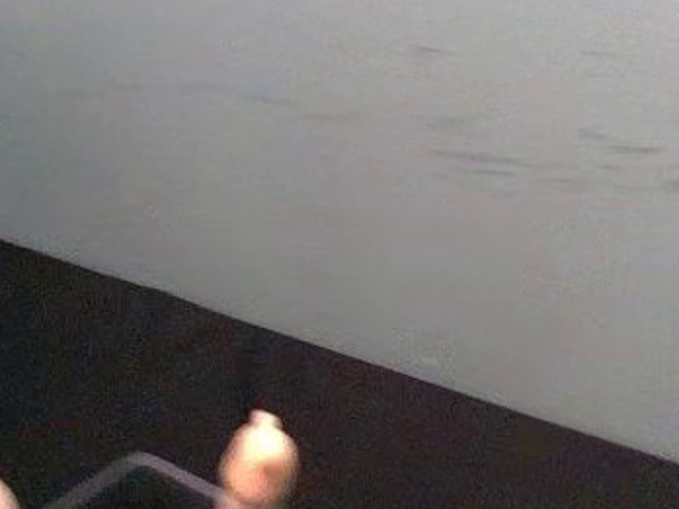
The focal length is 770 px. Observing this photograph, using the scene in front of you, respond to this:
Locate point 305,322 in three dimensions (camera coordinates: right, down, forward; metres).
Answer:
(-0.025, 0.052, 0.584)

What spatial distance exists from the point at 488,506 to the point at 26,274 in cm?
47.7

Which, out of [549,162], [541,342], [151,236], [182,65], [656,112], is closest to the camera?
[656,112]

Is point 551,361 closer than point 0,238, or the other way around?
point 551,361

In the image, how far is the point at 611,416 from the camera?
462 mm

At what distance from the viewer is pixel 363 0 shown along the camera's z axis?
1.530ft

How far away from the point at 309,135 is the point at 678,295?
0.255m

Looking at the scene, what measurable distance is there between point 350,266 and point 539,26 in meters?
0.209

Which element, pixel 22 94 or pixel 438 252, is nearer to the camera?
pixel 438 252

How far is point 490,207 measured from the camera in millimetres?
462

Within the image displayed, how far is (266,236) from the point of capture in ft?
1.892

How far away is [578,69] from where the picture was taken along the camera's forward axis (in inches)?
16.01

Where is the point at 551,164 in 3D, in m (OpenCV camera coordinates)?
(0.120, -0.051, 0.432)

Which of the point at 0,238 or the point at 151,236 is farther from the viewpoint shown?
the point at 0,238

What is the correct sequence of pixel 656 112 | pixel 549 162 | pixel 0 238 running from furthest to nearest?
pixel 0 238, pixel 549 162, pixel 656 112

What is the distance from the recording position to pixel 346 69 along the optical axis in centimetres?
49.0

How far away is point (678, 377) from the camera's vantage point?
42.8cm

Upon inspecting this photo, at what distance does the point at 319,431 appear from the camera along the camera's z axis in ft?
1.542

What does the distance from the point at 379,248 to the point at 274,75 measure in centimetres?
13.5

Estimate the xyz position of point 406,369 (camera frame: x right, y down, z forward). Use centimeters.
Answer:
(4.8, 8.2, 54.2)

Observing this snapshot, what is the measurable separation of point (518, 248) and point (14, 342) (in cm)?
37.5

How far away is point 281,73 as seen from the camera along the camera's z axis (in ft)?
1.701

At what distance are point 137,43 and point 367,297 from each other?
25.5cm
